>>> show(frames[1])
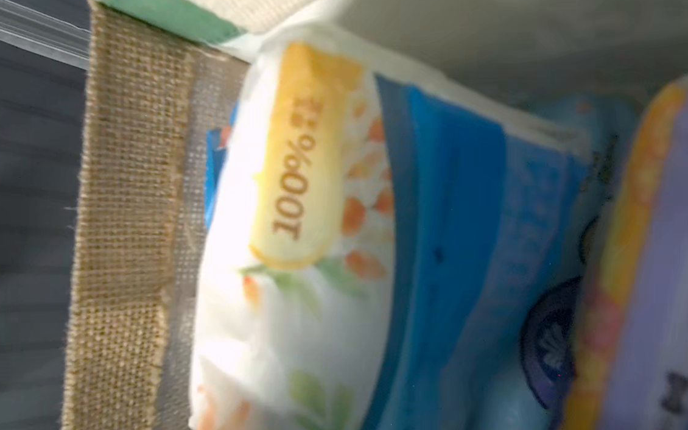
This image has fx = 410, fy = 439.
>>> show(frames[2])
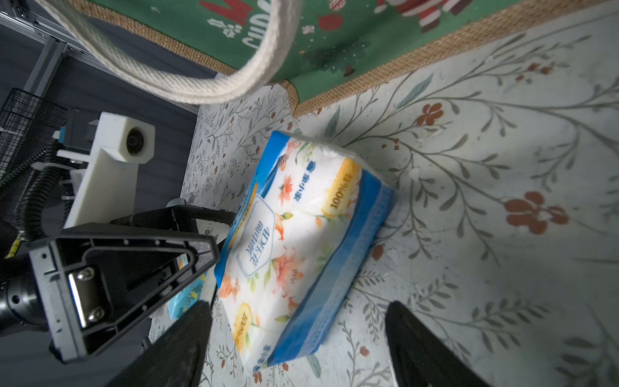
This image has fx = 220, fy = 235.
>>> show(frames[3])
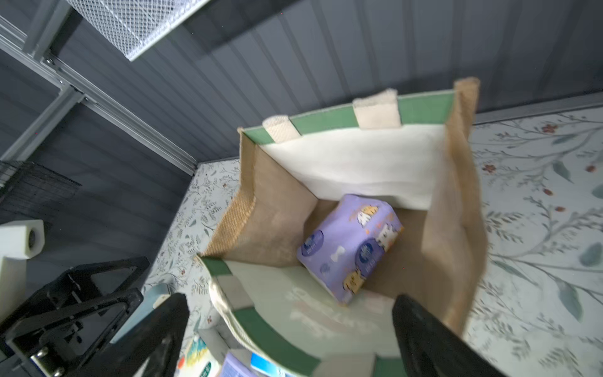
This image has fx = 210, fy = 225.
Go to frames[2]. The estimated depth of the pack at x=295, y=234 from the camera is 12 cm.
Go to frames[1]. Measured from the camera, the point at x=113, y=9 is 12 cm away.
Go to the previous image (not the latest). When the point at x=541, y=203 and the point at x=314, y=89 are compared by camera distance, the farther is the point at x=314, y=89.
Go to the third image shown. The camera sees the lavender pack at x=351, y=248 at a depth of 28 cm.
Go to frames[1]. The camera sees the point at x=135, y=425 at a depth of 15 cm.
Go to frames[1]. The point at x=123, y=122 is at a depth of 13 cm.
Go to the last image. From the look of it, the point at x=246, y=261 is 28 cm from the camera.
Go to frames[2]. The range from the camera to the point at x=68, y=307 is 10 cm.
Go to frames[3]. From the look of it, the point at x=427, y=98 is 16 cm from the camera.
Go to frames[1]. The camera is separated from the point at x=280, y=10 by 9 cm.
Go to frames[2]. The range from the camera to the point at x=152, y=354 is 7 cm.
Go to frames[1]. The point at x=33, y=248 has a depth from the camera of 63 cm.
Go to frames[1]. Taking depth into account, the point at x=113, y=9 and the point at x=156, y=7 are 2 cm apart.
